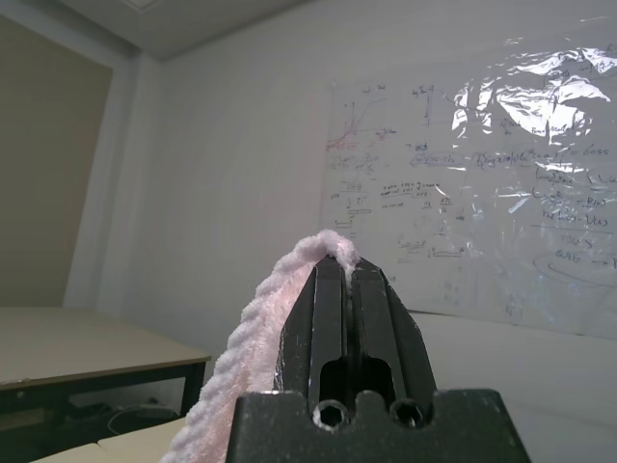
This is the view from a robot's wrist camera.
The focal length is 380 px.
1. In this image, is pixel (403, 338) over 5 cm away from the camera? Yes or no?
Yes.
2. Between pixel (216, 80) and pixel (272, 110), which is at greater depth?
pixel (216, 80)
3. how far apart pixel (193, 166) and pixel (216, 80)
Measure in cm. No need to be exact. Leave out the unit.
56
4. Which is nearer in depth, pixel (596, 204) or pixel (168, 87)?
pixel (596, 204)
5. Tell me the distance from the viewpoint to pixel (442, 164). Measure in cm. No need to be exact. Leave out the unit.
145
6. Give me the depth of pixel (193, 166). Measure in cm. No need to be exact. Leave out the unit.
238
